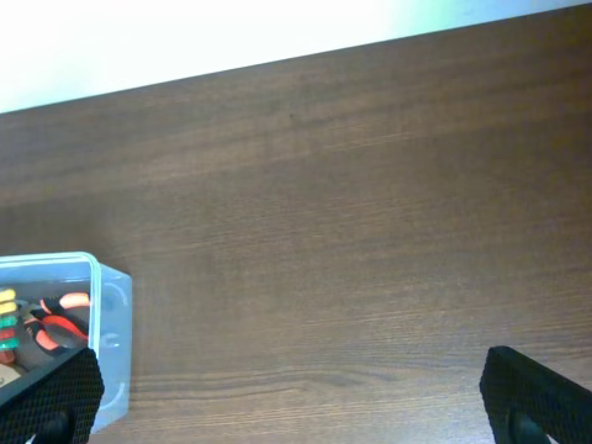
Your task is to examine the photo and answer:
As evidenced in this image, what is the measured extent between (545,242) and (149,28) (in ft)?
1.711

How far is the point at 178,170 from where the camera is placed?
52.2 centimetres

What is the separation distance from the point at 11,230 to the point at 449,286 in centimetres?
56.3

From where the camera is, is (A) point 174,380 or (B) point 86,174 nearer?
(A) point 174,380

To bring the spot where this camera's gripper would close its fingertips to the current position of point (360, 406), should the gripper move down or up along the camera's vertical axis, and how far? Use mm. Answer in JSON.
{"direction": "down", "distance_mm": 163}

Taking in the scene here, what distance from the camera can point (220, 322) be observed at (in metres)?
0.466

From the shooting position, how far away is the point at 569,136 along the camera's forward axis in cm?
48.3

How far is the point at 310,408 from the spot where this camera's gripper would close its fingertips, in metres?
0.379

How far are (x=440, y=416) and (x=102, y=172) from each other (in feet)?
1.662

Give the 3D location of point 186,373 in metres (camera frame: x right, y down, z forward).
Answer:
(-0.126, 0.173, 0.456)

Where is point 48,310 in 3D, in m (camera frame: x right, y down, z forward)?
(-0.298, 0.106, 0.471)

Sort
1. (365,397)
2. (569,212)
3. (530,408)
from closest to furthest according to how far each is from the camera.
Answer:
1. (530,408)
2. (365,397)
3. (569,212)

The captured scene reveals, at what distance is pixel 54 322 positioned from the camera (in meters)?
0.466

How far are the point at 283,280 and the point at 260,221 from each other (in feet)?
0.256

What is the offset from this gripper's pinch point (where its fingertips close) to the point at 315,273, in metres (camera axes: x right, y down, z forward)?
(0.025, 0.025, 0.375)

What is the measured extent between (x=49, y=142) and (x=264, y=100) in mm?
311

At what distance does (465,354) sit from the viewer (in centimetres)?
43.2

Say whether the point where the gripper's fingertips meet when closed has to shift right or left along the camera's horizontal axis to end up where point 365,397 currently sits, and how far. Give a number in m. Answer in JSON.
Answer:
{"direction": "right", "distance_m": 0.077}

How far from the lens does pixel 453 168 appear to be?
1.596 feet

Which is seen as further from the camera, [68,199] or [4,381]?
[68,199]

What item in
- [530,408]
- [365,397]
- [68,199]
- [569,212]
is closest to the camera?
[530,408]

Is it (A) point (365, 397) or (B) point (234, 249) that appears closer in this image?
(A) point (365, 397)

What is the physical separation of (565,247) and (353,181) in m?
0.247

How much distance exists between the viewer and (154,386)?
0.455 m

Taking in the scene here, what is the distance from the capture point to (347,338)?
0.448 meters

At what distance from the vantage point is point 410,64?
20.81 inches

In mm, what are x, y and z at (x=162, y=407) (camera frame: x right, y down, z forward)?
(-152, 211, 449)
